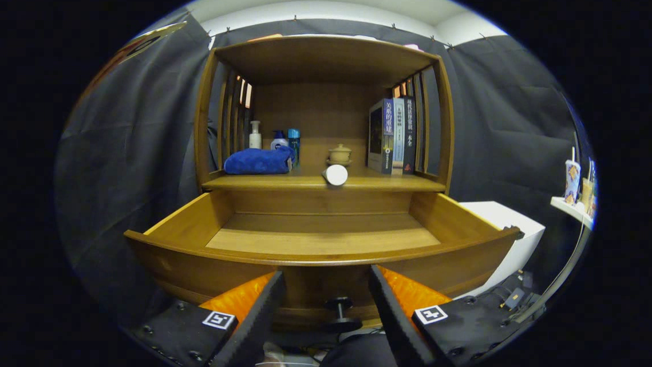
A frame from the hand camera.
point-to-point distance the folded blue towel at <259, 161>–the countertop at <387, 184> ... 343 mm.
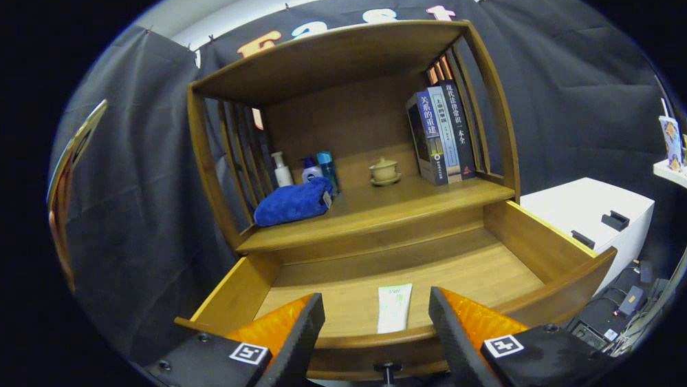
point-to-point distance the small lidded cup at <385, 171>–the plush blue towel at <293, 202> ... 289 mm.
